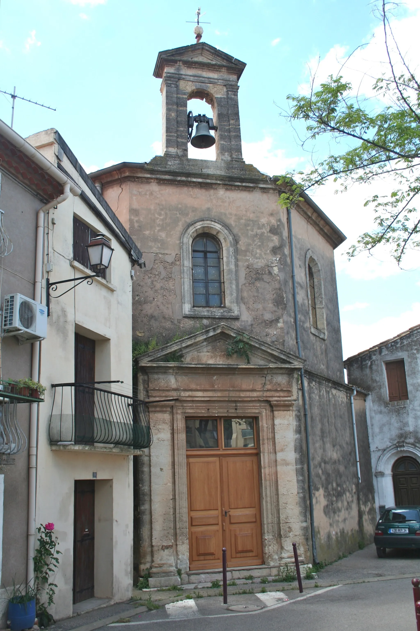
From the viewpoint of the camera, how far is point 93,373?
971cm

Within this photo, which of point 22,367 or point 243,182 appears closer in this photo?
point 22,367

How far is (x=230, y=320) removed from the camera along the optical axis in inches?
480

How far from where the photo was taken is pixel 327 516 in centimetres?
1257

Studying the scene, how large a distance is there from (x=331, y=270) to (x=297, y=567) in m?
8.49

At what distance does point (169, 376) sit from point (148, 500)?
2.22m

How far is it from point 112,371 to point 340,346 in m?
7.68

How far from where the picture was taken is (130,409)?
973 centimetres

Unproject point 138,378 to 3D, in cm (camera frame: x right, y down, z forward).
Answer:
(-132, 116, 1113)

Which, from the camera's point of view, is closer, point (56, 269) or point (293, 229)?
point (56, 269)

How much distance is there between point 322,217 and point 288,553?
7788 millimetres

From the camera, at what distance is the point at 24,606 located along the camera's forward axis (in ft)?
21.2

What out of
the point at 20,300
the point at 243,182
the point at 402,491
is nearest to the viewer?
the point at 20,300

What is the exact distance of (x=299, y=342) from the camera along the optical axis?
12758 mm

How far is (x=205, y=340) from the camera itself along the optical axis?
11.6 metres

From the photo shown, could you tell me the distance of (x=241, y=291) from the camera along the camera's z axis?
12.4 m

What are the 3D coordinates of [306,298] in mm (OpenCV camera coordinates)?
(2153, -381, 13602)

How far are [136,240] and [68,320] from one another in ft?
13.0

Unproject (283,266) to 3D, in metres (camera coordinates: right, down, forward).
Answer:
(1.55, -1.03, 12.82)

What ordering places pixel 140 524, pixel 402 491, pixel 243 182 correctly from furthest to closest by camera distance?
1. pixel 402 491
2. pixel 243 182
3. pixel 140 524

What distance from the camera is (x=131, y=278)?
1108cm

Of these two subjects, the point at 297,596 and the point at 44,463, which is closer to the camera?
the point at 44,463

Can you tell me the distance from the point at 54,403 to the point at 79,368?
4.88 ft
